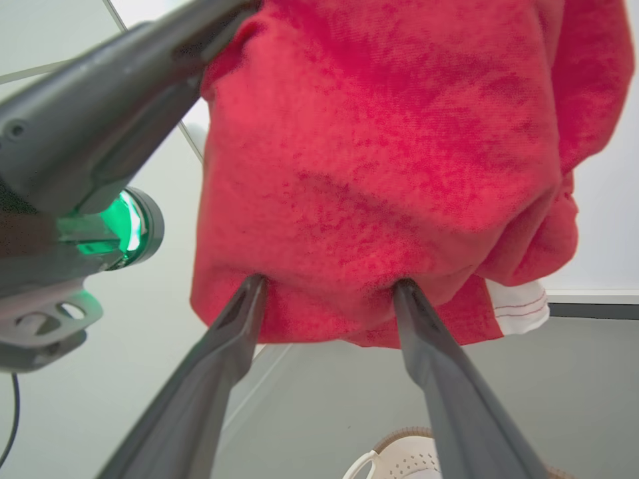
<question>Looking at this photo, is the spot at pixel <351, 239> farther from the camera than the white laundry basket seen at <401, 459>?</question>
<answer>no</answer>
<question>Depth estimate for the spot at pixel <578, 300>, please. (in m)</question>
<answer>It's about 0.622 m away.</answer>
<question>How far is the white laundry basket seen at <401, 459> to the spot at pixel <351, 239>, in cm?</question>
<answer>It's about 37.7 cm.</answer>
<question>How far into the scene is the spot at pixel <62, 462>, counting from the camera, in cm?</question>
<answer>Its depth is about 57.3 cm.</answer>
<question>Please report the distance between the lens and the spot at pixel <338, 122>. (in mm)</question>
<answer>91 mm from the camera.</answer>
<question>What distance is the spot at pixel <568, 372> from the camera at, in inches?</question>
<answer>Around 22.0 in.</answer>
